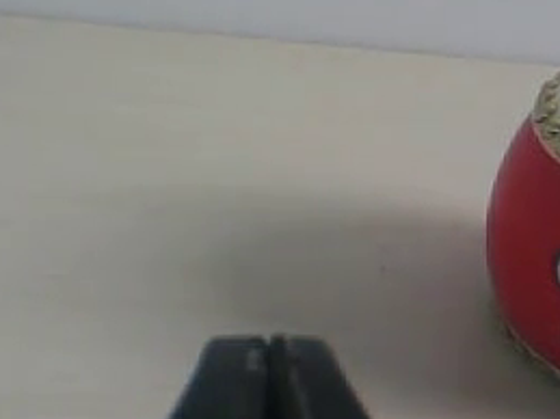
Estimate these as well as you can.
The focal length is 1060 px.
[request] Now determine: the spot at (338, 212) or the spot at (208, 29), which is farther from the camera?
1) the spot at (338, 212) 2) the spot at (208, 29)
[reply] 2
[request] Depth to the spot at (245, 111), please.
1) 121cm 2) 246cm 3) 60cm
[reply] 3
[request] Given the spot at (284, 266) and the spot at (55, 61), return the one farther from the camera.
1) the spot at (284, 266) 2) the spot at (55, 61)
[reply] 2
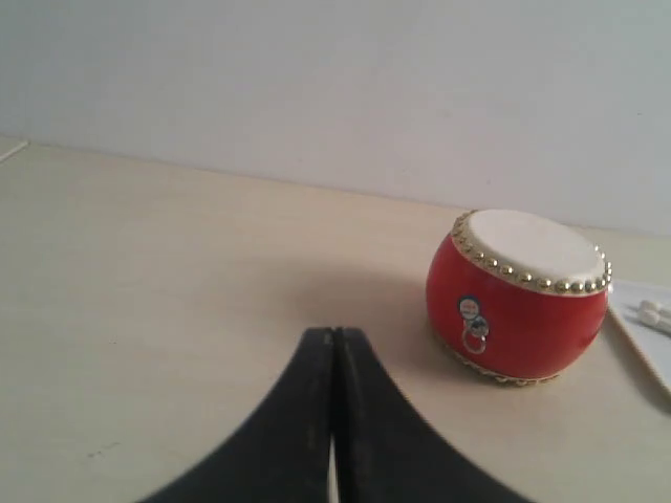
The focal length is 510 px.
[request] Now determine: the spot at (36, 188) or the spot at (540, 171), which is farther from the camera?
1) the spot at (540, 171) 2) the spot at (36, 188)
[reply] 1
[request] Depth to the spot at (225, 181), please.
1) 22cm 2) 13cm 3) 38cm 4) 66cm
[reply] 4
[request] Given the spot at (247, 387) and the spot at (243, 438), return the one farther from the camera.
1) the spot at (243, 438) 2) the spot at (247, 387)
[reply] 2
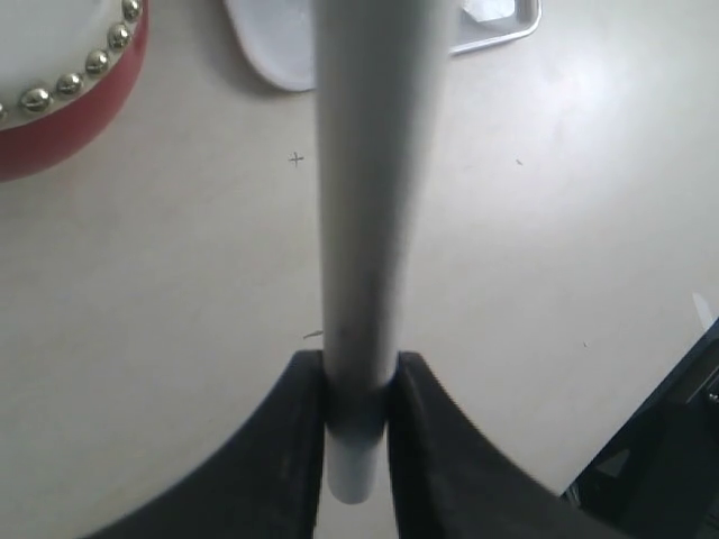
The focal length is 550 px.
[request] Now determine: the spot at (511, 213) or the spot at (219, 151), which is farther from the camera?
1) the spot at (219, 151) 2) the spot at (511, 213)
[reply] 2
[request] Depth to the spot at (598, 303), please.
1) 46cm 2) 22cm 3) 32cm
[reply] 1
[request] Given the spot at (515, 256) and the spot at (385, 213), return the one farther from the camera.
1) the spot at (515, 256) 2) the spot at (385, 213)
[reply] 1
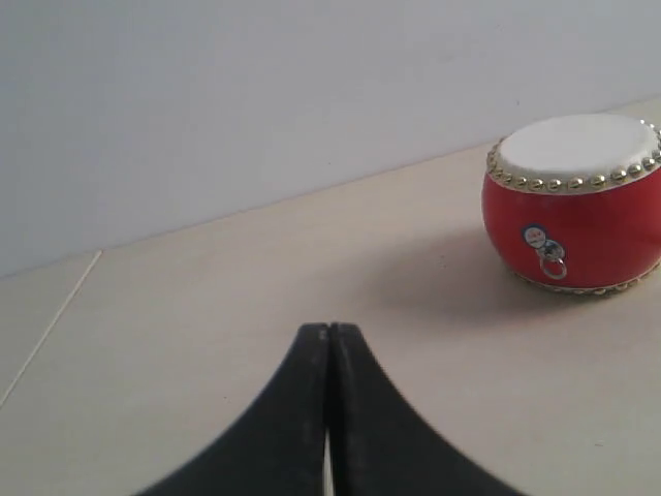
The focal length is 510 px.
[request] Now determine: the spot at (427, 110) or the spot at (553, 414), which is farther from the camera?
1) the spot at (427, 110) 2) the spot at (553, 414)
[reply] 1
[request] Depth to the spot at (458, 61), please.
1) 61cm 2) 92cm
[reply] 1
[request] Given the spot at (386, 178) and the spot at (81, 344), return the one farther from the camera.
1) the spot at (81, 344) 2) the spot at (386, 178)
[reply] 2
